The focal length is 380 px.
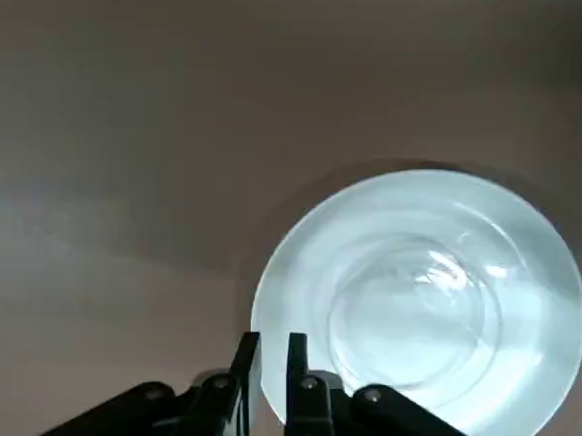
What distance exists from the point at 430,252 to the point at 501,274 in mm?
43

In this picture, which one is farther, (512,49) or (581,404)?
(581,404)

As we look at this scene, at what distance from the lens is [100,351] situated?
0.779 ft

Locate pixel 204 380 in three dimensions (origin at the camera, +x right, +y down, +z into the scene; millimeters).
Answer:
(-25, 47, 108)

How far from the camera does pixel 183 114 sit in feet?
0.70

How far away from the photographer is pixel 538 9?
19.7 cm

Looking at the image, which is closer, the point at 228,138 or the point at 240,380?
the point at 240,380

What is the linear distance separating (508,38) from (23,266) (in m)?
0.31

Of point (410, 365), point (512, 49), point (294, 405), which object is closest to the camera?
point (294, 405)

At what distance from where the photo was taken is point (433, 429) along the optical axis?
0.09 m

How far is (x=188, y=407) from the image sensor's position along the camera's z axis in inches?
3.90

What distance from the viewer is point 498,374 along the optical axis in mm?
221

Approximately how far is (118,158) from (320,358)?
0.17m

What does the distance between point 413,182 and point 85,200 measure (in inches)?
7.37

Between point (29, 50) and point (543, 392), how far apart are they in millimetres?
351

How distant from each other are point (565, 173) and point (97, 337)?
0.959 ft

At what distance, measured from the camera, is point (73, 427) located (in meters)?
0.09

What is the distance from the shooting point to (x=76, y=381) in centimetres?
24.1

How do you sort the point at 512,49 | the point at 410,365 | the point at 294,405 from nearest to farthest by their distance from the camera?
the point at 294,405
the point at 512,49
the point at 410,365

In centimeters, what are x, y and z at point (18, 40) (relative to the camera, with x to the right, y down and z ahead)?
(-15.0, -9.7, 21.2)

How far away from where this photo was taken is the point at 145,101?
214 millimetres

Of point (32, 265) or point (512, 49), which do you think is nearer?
point (512, 49)

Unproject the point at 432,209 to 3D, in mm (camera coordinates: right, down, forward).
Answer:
(77, -4, 207)
